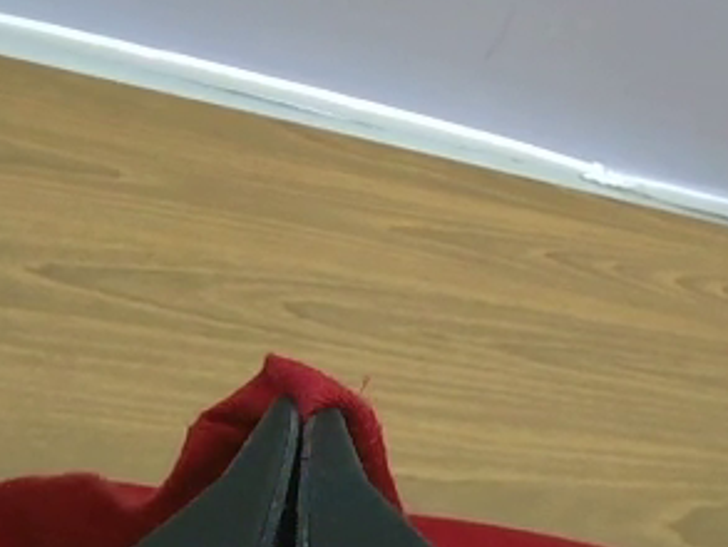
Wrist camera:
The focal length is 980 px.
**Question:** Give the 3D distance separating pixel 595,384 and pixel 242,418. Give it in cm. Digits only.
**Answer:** 39.9

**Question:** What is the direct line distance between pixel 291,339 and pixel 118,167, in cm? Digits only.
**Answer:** 13.1

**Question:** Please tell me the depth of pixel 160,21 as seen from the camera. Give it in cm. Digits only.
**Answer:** 56.5

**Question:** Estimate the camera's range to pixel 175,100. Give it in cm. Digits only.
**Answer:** 55.1

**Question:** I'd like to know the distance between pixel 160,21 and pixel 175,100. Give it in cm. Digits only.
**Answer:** 5.2

